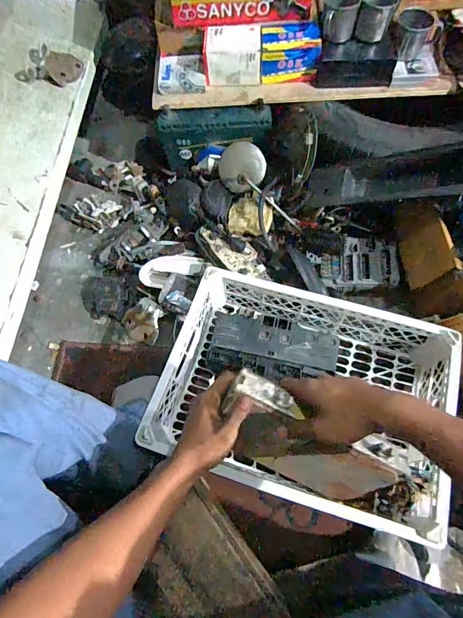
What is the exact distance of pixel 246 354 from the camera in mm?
616

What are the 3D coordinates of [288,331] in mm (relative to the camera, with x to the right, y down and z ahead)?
(102, 39, 634)

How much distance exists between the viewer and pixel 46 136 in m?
0.786

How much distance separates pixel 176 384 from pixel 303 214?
420 mm

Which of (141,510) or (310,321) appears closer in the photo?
(141,510)

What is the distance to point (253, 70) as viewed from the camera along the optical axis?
2.272 feet

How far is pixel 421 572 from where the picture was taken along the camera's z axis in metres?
0.556

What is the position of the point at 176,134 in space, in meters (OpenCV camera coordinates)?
(-0.116, -0.370, 0.759)

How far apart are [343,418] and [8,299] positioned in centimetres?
60.7

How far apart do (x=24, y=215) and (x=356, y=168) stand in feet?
2.161

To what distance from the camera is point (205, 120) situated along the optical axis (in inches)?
28.93

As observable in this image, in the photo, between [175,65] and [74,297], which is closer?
[175,65]

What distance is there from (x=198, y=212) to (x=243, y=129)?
191 millimetres

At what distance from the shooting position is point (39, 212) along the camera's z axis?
2.361 ft

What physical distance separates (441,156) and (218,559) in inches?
28.20

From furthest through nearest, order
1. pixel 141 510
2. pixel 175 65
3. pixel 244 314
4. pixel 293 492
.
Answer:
pixel 175 65 > pixel 244 314 > pixel 293 492 > pixel 141 510

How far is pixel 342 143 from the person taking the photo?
681 mm

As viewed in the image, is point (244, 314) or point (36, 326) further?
point (36, 326)

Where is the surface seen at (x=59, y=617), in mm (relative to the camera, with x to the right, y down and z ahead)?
(-132, 236, 273)

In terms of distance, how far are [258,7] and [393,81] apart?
0.290 metres

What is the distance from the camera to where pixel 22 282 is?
0.672 metres

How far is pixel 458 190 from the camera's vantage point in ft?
1.938

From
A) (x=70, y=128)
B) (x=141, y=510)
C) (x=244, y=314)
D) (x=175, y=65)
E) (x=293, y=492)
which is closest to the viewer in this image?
(x=141, y=510)
